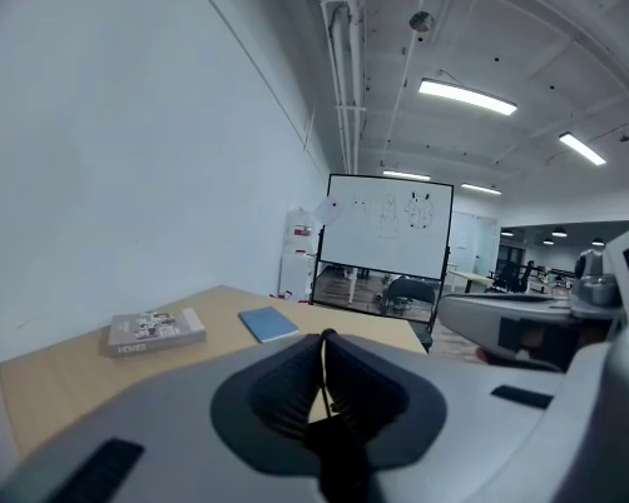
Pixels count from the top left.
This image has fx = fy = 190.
The estimated depth of the spot at pixel 285,260 from the camera is 1.87 metres.
In this photo, of the spot at pixel 336,209 and the spot at pixel 263,154, the more distant one is the spot at pixel 336,209.
Relative to the camera, the spot at pixel 427,224 sits at a depth of 1.49 metres.
Measured from the camera, the farther of the spot at pixel 473,133 and the spot at pixel 402,189 is the spot at pixel 473,133.
